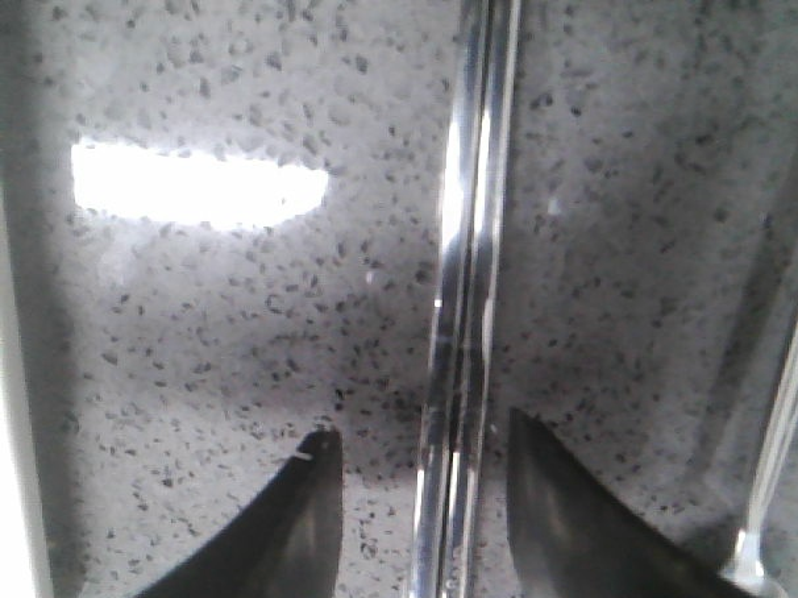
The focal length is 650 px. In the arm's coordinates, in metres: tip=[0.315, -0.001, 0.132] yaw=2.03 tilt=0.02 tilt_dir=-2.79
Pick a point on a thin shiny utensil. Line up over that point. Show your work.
Thin shiny utensil: at (744, 569)
Where the gripper would land: (432, 426)
Error right in the picture ≈ 0.067 m
Error up in the picture ≈ -0.035 m
Picture right, in the arm's axes = (cos(yaw), sin(yaw)) = (cos(2.03), sin(2.03)) = (-0.443, 0.896)
Picture up, in the arm's axes = (-sin(yaw), cos(yaw)) = (-0.896, -0.443)
Move = error right · picture right + error up · picture up = 0.067 · (-0.443, 0.896) + (-0.035) · (-0.896, -0.443) = (0.002, 0.076) m
New position = tip + move = (0.315, -0.001) + (0.002, 0.076) = (0.317, 0.075) m
Distance to move = √(0.002² + 0.076²) = 0.076 m
Lined up before moving (within 0.02 m)? 0.076 ≥ 0.02, so no
